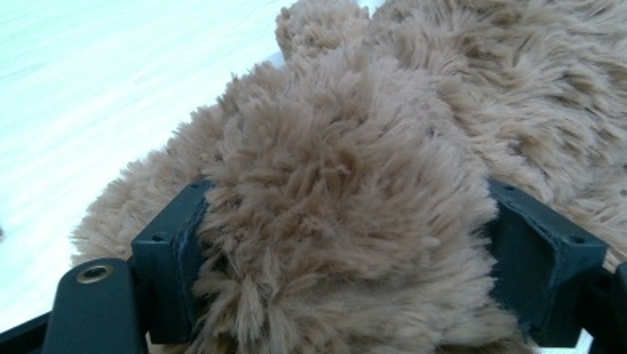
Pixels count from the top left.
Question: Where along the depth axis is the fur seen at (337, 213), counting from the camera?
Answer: Close to 75 millimeters.

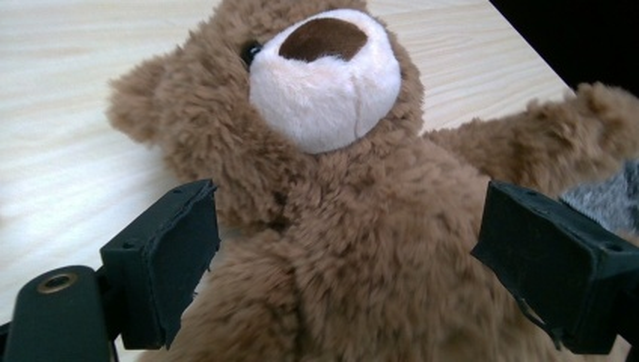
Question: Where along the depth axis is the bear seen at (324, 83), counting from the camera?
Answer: Close to 151 millimeters.

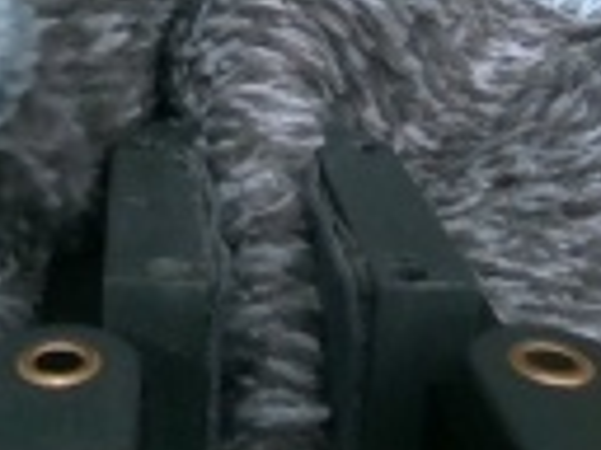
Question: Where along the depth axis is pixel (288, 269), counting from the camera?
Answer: Close to 97 millimeters.

